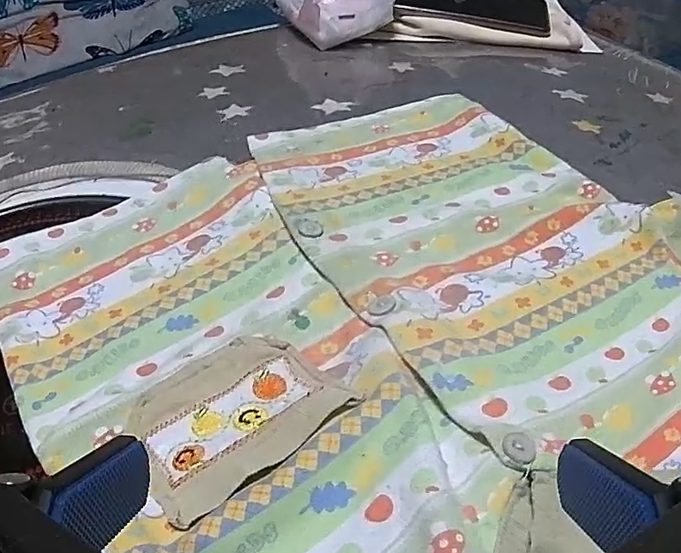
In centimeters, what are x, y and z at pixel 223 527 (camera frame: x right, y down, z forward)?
(-3.7, 7.9, 18.8)

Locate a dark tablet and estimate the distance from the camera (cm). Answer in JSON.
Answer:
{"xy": [472, 8], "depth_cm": 59.3}

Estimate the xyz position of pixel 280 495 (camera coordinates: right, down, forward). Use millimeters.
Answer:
(-19, 70, 194)

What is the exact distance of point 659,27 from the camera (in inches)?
54.86

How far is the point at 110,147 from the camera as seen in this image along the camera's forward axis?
16.62 inches

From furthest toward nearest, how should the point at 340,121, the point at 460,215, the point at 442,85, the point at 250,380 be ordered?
the point at 442,85, the point at 340,121, the point at 460,215, the point at 250,380

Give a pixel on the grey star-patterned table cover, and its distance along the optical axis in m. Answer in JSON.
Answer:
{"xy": [180, 115], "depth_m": 0.454}

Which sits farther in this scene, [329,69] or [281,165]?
[329,69]

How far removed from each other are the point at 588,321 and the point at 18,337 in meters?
0.26

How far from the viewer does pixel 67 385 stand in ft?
0.83

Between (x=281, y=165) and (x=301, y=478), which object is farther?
(x=281, y=165)

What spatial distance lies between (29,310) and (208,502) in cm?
15.2

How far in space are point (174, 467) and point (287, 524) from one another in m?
0.05

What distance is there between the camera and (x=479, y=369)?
0.24 meters

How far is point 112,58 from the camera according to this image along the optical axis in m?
1.56

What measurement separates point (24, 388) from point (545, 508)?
0.21m

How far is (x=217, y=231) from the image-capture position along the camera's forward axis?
336mm

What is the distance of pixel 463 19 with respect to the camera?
580 millimetres

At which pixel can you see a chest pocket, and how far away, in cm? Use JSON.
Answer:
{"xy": [240, 423], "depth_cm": 23.0}

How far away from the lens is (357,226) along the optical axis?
1.070ft
